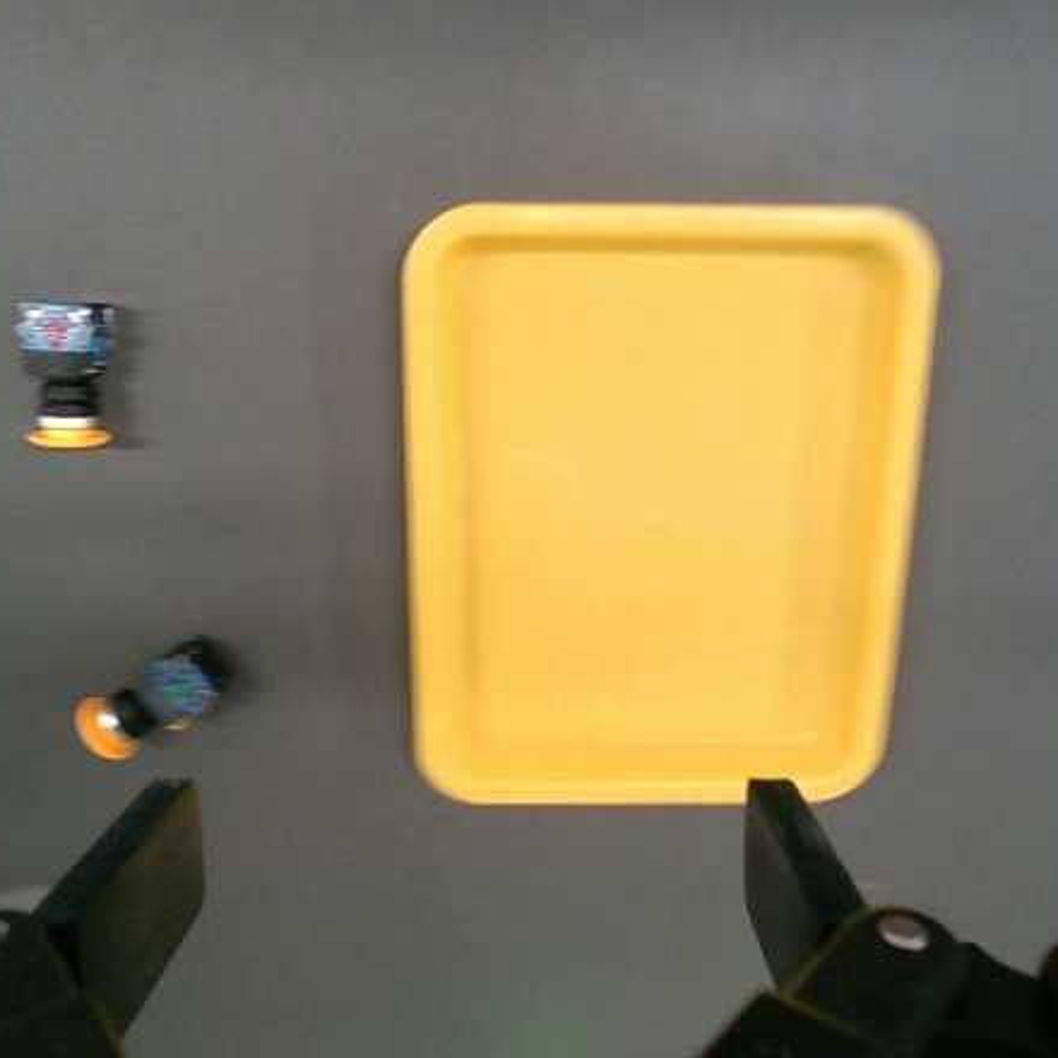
Question: Tapping the orange-yellow buttons near (61, 369) on its left edge sends it which way, away from the centre or toward the centre of the image?
Answer: toward the centre

Question: With 12 o'clock as straight ahead, which is closer to the direction of the orange-yellow buttons near (61, 369) for a viewer at the camera looking where it looks: 3 o'clock or 9 o'clock?
Answer: 9 o'clock

